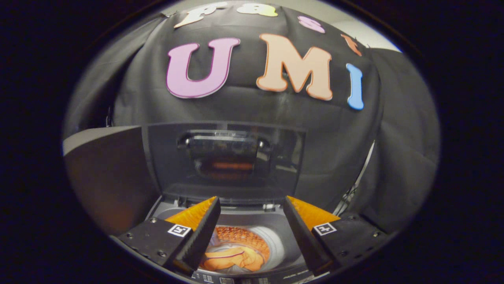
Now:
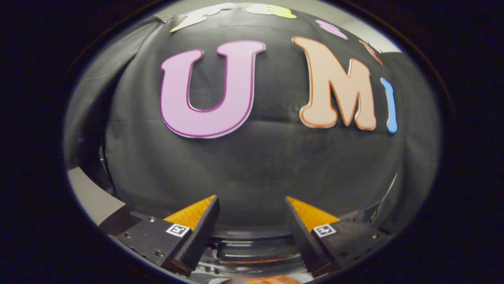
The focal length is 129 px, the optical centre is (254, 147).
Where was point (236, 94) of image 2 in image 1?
[217, 71]
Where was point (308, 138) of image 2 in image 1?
[266, 98]
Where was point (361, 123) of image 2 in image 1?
[313, 92]
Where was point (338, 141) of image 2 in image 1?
[291, 103]
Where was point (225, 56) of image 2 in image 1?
[213, 48]
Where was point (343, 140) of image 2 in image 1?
[297, 103]
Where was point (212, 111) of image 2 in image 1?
[201, 81]
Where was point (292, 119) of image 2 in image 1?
[253, 85]
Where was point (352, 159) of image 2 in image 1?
[305, 118]
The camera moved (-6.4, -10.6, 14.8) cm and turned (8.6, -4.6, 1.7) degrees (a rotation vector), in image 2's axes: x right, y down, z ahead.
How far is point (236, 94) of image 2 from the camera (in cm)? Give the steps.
Same point in image 1: (217, 71)
Lens distortion: too large to triangulate
Depth ≈ 26.6 cm
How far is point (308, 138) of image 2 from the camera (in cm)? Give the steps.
Same point in image 1: (266, 98)
Lens distortion: too large to triangulate
Depth ≈ 28.9 cm
